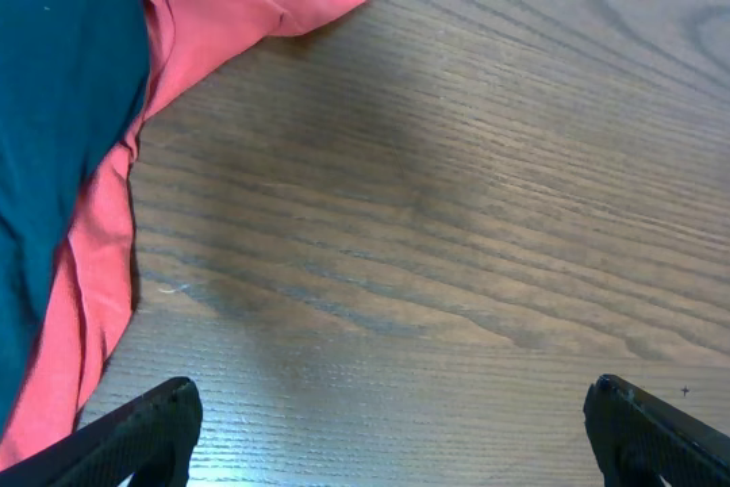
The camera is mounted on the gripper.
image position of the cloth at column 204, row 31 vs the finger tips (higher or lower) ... Higher.
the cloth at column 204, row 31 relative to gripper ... Left: 0.09 m / up: 0.07 m / forward: 0.17 m.
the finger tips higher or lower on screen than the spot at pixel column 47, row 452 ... Higher.
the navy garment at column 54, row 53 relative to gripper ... Left: 0.14 m / up: 0.06 m / forward: 0.12 m.
